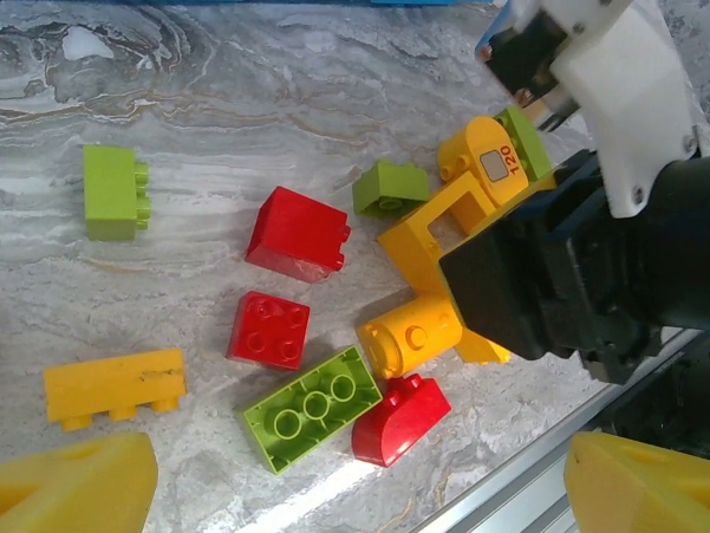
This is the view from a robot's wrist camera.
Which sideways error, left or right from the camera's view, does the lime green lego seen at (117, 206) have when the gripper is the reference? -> left
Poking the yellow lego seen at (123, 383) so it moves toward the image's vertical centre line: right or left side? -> left
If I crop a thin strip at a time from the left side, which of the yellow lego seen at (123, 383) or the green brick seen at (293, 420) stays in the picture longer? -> the green brick
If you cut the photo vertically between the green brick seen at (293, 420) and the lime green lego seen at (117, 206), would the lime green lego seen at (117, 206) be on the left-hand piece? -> yes
